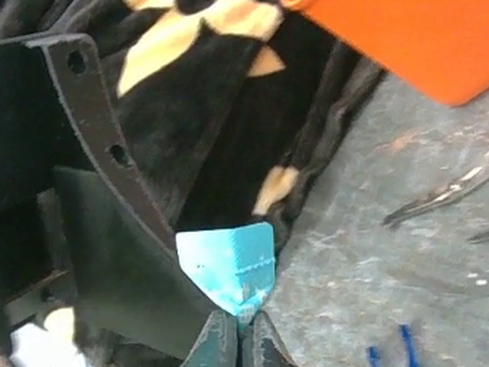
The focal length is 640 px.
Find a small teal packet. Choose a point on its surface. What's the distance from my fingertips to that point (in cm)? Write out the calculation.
Where the fingertips would meet: at (241, 321), depth ~ 15.0 cm
Small teal packet: at (226, 259), depth ~ 13.3 cm
Ahead = object depth - fingertip depth = 13.3 - 15.0 = -1.7 cm
Right of the fingertips ~ -0.3 cm
Down from the fingertips ~ -1.5 cm
Straight-line distance = sqrt(ahead**2 + right**2 + down**2) = sqrt((-1.7)**2 + (-0.3)**2 + (-1.5)**2) = 2.3 cm
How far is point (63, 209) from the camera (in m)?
0.214
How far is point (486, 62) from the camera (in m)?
0.342
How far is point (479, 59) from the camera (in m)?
0.340
